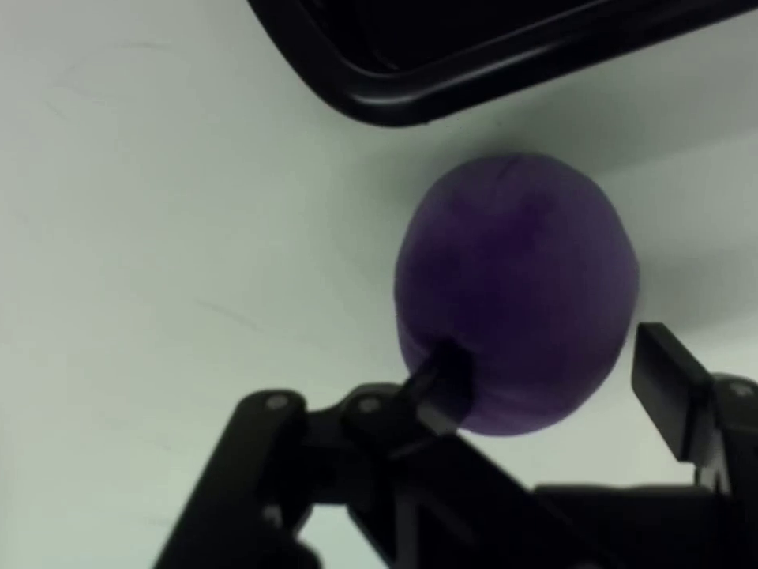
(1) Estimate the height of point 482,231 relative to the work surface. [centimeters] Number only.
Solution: 4.6
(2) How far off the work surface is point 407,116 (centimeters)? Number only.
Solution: 3.4
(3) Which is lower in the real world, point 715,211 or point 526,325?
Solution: point 715,211
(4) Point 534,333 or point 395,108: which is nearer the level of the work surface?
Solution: point 395,108
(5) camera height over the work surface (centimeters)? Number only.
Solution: 19.1
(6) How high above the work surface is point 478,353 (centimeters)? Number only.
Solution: 5.9
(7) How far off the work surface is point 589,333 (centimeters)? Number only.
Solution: 4.8
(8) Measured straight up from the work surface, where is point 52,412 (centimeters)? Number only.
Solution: 0.0
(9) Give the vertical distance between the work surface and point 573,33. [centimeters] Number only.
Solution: 3.5
